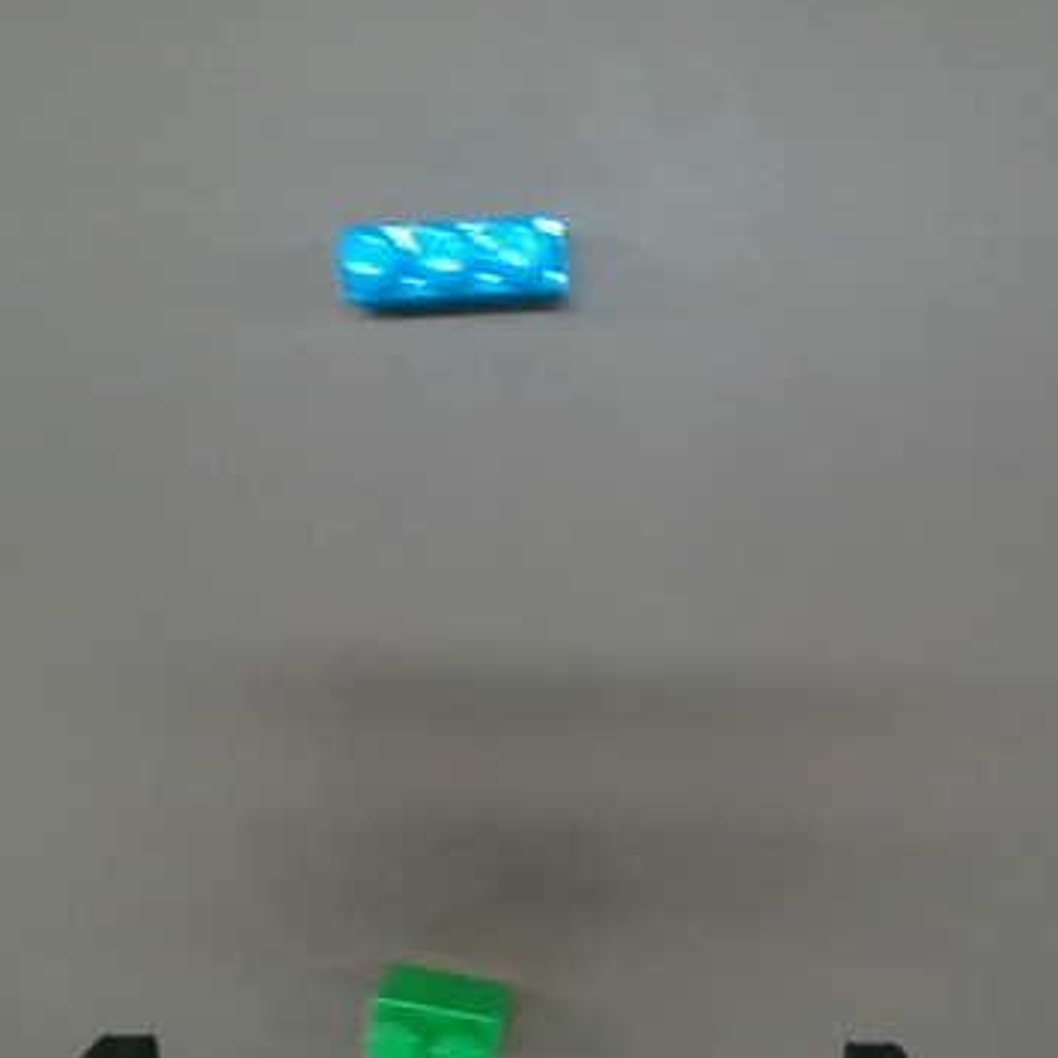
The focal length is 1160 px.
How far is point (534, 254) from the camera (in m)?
0.49
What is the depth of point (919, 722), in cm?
56.2
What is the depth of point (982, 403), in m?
0.53
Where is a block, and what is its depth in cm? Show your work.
Position in the image: (433, 1017)
Edges: (371, 1013), (497, 1035)
Size in the image = √((497 - 371)² + (1035 - 1013)²) = 128 px
Physical size ≈ 6.2 cm
Depth = focal length × physical size / size in the image = 1160 × 6.2 / 128 = 56.2 cm
